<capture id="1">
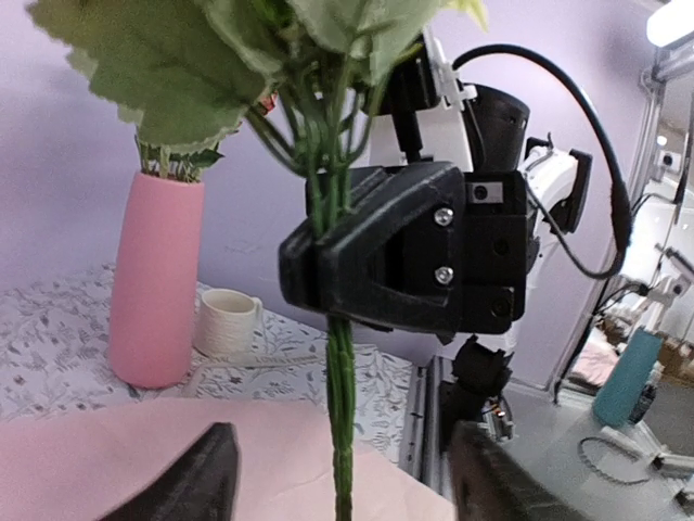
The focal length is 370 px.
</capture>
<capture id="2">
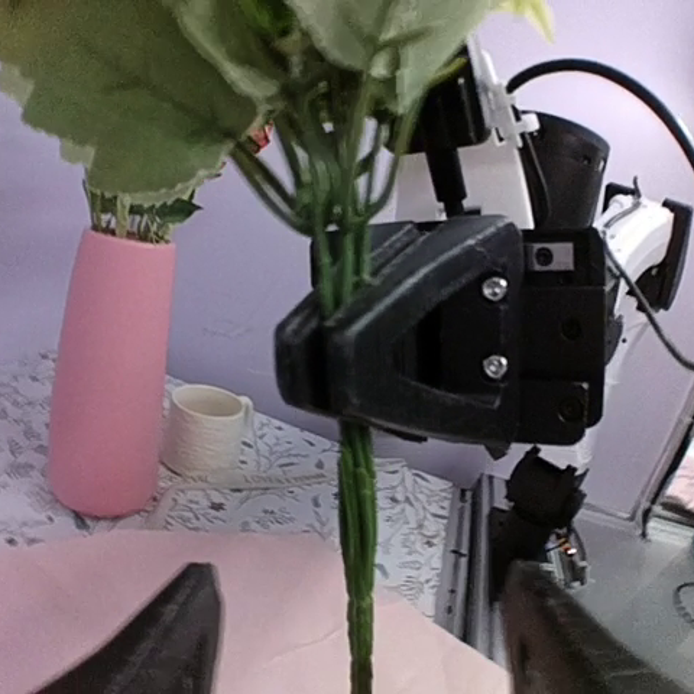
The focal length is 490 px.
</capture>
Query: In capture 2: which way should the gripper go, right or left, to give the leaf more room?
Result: right
